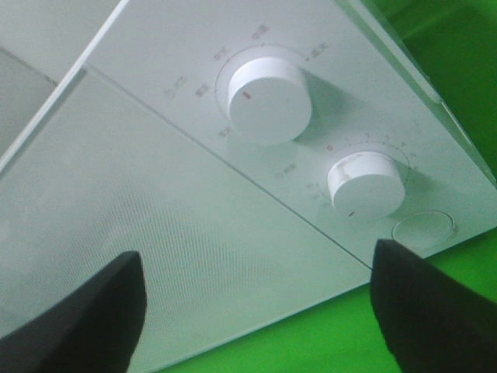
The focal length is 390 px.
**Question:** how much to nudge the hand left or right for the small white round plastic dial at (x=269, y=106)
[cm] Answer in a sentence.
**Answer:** That's 1.0 cm right.

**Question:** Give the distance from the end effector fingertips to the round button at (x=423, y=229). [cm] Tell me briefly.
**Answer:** 15.7 cm from the fingertips.

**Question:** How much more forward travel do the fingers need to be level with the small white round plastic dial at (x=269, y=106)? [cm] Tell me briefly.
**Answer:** Still 6.6 cm.

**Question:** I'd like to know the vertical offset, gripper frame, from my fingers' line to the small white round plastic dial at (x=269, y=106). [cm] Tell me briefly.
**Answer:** A correction of 3.9 cm up.

